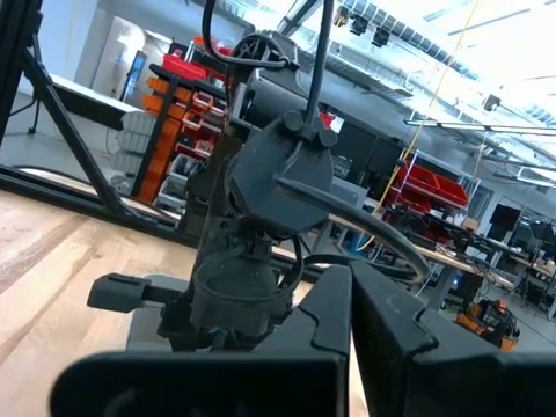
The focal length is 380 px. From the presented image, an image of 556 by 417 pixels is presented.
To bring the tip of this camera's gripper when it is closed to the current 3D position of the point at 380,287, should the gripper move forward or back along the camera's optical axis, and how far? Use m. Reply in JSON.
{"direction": "back", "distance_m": 0.024}

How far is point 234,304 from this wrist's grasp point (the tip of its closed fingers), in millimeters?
134

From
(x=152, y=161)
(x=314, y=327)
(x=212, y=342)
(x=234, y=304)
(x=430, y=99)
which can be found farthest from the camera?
(x=430, y=99)

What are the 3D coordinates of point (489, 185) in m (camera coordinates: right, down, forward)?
(2.937, -0.316, 4.928)

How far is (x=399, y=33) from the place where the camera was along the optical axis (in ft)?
14.927

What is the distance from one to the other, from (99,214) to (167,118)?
197.7 centimetres

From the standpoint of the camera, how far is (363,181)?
4472 millimetres

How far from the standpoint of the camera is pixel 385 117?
4.977 m

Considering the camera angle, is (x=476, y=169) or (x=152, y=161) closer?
(x=152, y=161)

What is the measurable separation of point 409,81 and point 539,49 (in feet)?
4.956

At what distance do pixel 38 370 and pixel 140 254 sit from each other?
0.305 meters

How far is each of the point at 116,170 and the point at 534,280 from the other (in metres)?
4.967

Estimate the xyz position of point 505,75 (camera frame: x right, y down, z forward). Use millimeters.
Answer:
(2984, -1744, 4626)

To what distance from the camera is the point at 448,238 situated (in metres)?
3.621

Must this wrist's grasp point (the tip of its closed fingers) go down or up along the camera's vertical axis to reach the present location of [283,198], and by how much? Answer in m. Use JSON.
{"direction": "up", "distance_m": 0.025}

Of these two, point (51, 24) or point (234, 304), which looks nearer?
point (234, 304)

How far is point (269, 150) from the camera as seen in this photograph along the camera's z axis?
217 mm

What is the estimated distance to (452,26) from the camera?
170.11 inches

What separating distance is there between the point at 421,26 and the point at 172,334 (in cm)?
512.5

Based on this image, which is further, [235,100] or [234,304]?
[235,100]

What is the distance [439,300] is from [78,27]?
4.690 meters

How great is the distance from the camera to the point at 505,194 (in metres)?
4.925

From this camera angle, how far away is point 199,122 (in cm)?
255.2

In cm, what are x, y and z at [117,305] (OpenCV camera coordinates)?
(-10.8, 6.5, 26.2)

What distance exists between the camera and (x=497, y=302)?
2.667m

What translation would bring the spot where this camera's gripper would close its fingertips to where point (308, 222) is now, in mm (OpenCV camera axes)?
(-2, -11, 111)

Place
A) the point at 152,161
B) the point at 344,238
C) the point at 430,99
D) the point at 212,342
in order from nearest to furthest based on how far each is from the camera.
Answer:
the point at 212,342 < the point at 152,161 < the point at 344,238 < the point at 430,99
